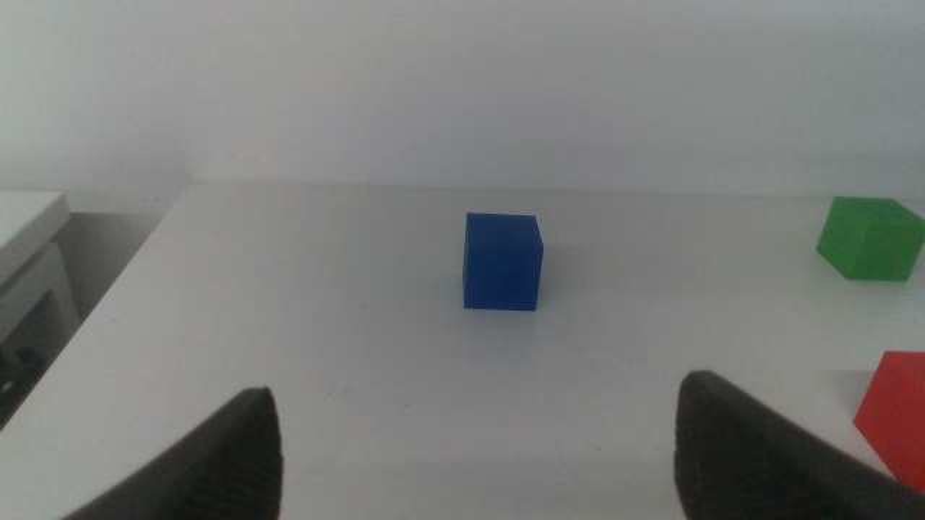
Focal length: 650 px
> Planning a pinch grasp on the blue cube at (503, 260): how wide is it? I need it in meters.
0.052 m
